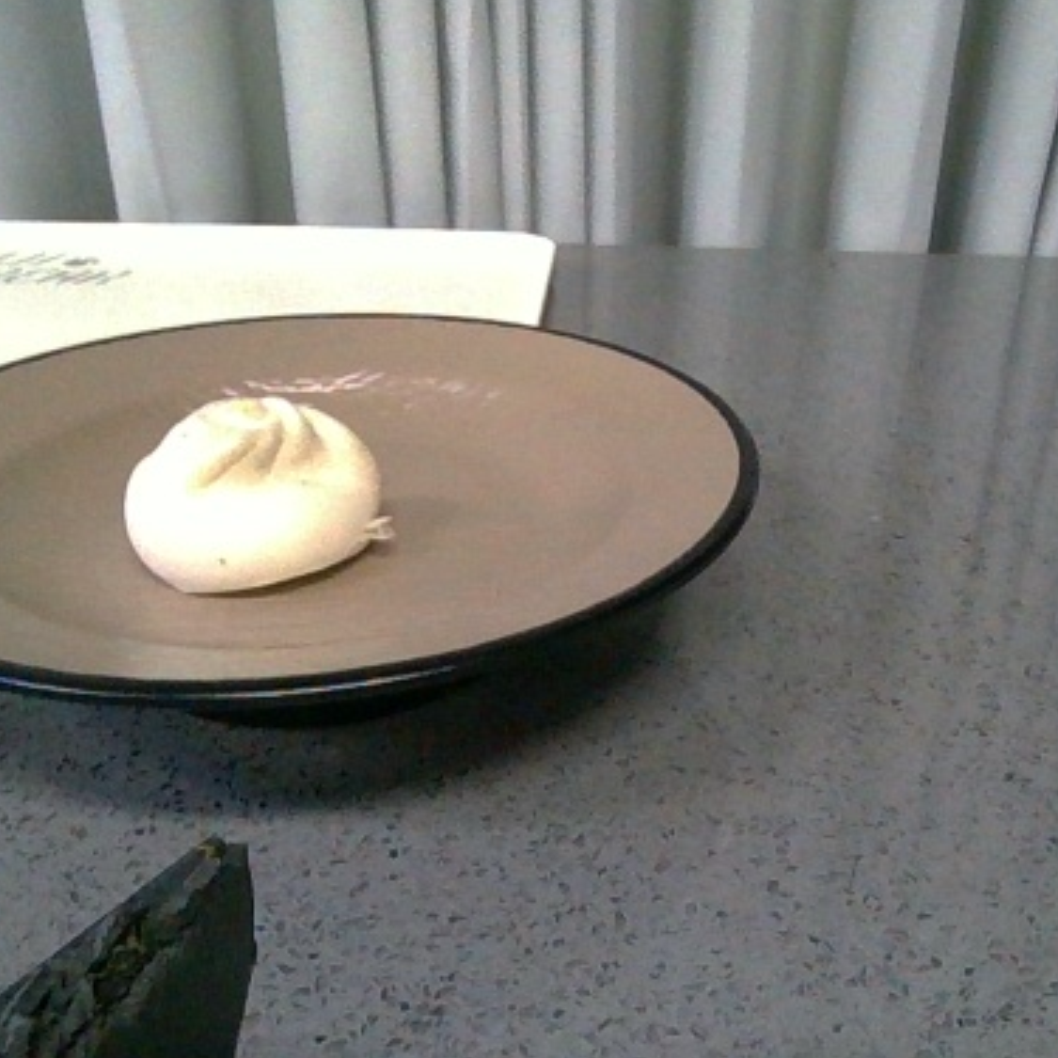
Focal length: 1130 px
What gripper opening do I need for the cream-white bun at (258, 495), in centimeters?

The cream-white bun at (258, 495): about 5.9 centimeters.

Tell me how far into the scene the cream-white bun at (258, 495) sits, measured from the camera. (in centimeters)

Looks like 25.0 centimeters.

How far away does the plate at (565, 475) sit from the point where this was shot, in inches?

Looks like 12.4 inches.

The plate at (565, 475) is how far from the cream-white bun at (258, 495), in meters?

Somewhere around 0.094 meters.

